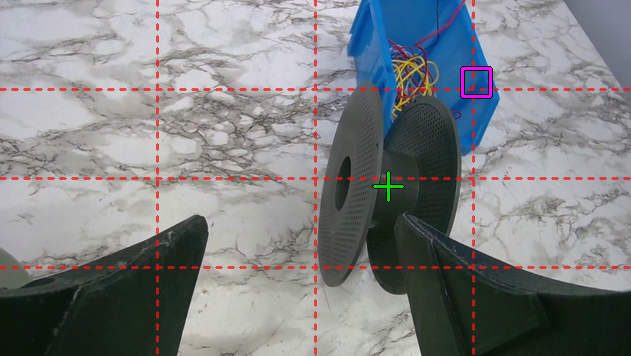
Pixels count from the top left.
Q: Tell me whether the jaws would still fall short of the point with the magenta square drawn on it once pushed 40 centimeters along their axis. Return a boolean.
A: false
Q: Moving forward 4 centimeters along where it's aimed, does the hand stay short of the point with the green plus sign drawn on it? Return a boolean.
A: true
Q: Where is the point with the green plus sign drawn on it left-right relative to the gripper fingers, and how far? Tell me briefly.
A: 7.0 centimeters right, more or less.
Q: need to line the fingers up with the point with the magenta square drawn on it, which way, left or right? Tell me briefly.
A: Right, as far as I can tell.
